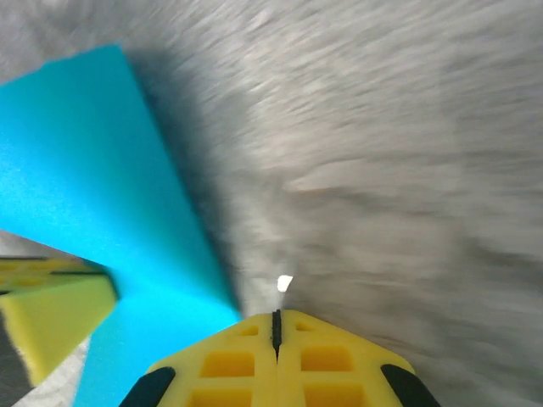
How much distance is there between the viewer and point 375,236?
0.246 feet

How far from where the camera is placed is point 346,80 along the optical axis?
0.228 ft

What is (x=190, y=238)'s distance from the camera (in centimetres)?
9.8

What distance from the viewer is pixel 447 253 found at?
0.221 feet

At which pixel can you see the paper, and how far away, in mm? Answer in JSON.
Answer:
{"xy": [102, 170], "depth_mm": 82}

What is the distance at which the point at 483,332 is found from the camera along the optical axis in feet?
0.222

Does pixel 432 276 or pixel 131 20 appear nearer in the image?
pixel 432 276

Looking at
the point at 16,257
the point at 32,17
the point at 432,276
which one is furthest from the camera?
the point at 16,257

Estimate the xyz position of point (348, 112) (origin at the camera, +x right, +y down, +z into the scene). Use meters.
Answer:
(0.016, -0.020, 0.071)

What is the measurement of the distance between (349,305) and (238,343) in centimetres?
2.9

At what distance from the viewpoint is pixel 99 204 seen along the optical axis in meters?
0.084

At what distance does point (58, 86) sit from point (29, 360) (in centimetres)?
9.7

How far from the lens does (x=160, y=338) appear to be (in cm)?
13.2

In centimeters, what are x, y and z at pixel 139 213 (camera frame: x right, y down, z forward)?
(-3.5, 0.2, 8.8)

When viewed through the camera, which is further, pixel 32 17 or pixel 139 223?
pixel 32 17

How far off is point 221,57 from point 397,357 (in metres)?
0.081

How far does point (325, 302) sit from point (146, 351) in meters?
0.094

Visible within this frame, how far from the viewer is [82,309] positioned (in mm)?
131
